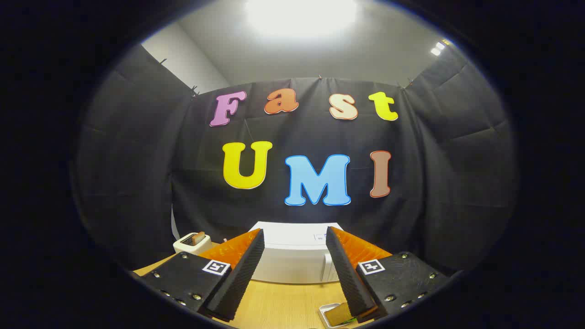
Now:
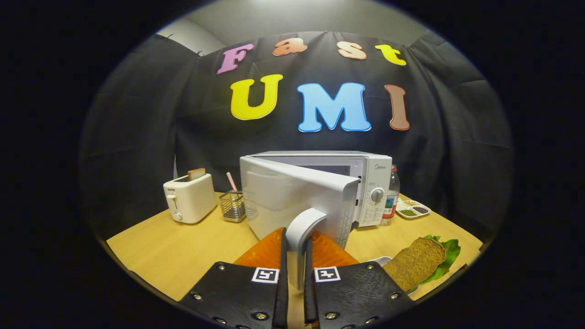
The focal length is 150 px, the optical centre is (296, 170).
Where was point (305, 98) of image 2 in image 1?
[292, 172]
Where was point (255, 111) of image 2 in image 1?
[246, 181]
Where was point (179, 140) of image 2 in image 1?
[176, 191]
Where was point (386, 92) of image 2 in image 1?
[370, 161]
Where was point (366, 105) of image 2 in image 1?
[349, 179]
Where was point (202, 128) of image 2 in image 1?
[197, 186]
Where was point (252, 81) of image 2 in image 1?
[243, 146]
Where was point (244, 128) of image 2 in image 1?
[237, 192]
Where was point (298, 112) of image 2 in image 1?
[285, 186]
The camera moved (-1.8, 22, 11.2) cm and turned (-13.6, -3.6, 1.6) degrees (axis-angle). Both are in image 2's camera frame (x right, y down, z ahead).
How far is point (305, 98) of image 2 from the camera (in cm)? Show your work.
In image 1: (292, 172)
Lens distortion: too large to triangulate
Depth by eye ~ 65.1 cm
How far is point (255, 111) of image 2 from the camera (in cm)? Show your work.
In image 1: (246, 181)
Lens distortion: too large to triangulate
Depth by eye ~ 68.9 cm
